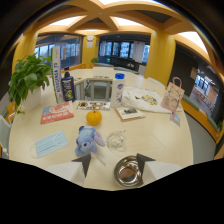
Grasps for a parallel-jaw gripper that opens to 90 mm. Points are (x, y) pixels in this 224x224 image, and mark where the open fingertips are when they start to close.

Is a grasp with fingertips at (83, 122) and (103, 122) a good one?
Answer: No

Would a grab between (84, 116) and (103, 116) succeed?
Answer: Yes

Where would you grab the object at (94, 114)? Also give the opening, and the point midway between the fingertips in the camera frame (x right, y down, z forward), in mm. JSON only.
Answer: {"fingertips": [[84, 117], [103, 117]], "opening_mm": 86, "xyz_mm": [-81, 22, 387]}

